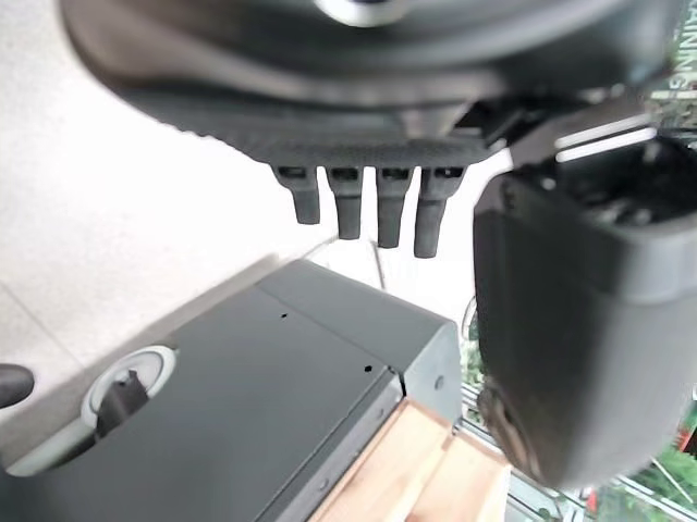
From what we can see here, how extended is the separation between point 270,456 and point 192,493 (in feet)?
0.262

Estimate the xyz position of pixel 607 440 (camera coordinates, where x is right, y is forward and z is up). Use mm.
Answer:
(44, 61, -31)

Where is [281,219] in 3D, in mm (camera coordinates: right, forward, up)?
(-169, 663, 108)

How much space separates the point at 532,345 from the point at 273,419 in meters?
0.372

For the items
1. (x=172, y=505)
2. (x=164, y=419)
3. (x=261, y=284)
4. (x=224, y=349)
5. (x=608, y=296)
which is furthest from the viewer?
(x=261, y=284)

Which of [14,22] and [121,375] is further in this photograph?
[121,375]

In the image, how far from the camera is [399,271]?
101.0 cm

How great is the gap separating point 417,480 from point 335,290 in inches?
11.80

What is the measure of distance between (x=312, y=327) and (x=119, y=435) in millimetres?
262

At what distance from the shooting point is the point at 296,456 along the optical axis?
13.17 inches

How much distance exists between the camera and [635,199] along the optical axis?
1.99 inches

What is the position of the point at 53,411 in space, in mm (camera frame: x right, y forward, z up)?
(-445, 470, -199)

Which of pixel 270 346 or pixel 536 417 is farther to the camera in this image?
pixel 270 346

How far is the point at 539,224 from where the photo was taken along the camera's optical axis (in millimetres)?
53

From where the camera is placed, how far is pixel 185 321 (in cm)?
57.7

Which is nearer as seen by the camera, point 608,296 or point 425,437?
point 608,296

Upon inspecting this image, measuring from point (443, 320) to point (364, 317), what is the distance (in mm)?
113

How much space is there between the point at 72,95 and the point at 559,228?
0.567 metres

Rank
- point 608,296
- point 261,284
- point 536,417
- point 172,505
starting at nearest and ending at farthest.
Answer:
point 608,296, point 536,417, point 172,505, point 261,284

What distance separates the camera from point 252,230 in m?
0.624

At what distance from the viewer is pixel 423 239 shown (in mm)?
143

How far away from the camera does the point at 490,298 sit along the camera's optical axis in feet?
0.221

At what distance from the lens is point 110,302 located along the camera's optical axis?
0.491 metres
